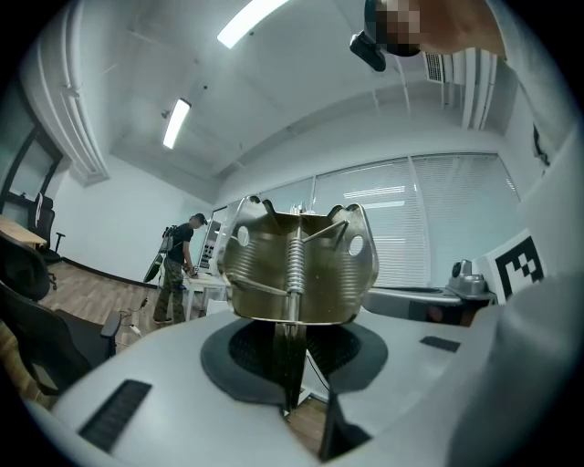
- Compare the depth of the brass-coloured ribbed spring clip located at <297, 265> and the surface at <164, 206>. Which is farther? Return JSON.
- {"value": "surface at <164, 206>"}
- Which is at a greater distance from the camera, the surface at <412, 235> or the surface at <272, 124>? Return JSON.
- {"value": "surface at <272, 124>"}
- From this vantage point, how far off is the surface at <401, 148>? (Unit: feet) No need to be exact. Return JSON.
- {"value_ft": 4}
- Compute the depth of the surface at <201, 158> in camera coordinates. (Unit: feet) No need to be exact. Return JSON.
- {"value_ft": 10}
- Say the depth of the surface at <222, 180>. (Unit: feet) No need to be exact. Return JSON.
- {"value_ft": 13}
